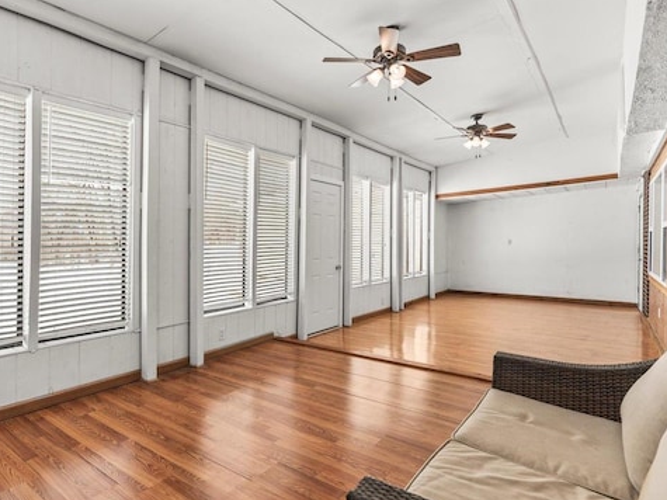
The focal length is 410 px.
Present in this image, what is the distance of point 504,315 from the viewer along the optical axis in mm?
7410

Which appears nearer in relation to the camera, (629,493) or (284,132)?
(629,493)

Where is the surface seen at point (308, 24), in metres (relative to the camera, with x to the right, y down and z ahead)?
(-0.22, -1.84, 3.31)

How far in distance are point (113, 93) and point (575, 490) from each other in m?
3.76

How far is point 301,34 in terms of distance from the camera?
3439 millimetres

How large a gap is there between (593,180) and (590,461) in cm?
736

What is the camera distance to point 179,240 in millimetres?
3741

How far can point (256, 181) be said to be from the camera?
15.1 ft

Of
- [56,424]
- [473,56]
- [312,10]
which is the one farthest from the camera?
[473,56]

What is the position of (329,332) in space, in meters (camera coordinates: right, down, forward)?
(-0.09, 1.14, 5.76)

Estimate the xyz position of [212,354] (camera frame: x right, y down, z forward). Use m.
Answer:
(-1.26, 1.08, 4.13)

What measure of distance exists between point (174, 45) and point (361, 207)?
12.7 ft

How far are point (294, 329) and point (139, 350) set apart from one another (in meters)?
2.23

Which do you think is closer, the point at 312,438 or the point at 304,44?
the point at 312,438

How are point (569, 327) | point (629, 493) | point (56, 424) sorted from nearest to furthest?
point (629, 493)
point (56, 424)
point (569, 327)

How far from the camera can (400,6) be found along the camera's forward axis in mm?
3177

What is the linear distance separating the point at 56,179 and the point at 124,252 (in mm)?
789

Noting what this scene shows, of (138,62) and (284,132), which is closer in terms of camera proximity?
(138,62)

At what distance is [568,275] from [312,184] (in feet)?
20.9

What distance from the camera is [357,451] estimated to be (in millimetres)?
2445

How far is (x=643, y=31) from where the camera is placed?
7.66ft

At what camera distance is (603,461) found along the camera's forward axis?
1.56 meters

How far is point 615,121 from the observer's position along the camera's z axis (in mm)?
6635
